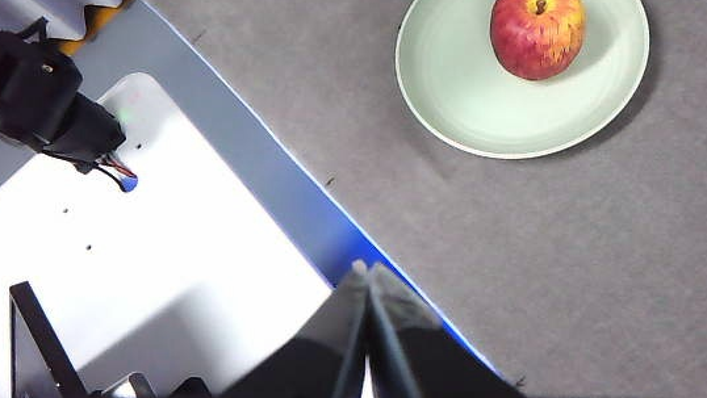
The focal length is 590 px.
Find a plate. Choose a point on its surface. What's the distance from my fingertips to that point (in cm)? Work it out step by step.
Where the fingertips would meet: pixel (368, 283), depth ≈ 13.4 cm
Plate: pixel (464, 92), depth ≈ 50.5 cm
Forward = object depth − fingertip depth = 50.5 − 13.4 = 37.1 cm
Right of the fingertips ≈ 8.1 cm
Down from the fingertips ≈ -9.1 cm
Straight-line distance = √(forward² + right² + down²) = √(37.1² + 8.1² + (-9.1)²) = 39.0 cm
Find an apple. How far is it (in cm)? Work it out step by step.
Pixel: (539, 28)
Opposite edges: (489, 28), (585, 28)
Apparent span = 585 − 489 = 96 px
Physical span ≈ 7.0 cm
Depth = focal length × physical span / apparent span = 590 × 7.0 / 96 = 43.0 cm
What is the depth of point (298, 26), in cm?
57.5
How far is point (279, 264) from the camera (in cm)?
49.7
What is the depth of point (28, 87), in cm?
44.0
